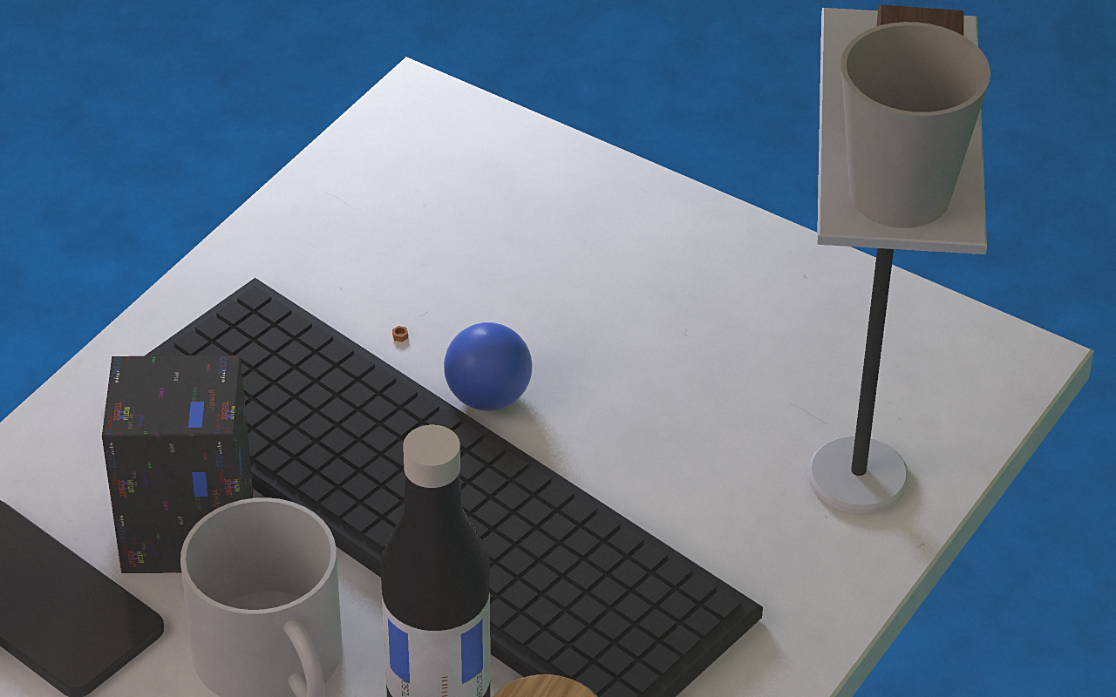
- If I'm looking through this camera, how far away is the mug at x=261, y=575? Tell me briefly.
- About 1.75 meters.
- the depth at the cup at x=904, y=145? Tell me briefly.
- It's roughly 1.52 meters from the lens.
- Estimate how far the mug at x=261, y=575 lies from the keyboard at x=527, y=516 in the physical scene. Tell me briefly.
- Looks like 0.17 meters.
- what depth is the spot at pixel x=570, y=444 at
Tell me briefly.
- It's roughly 1.86 meters from the lens.
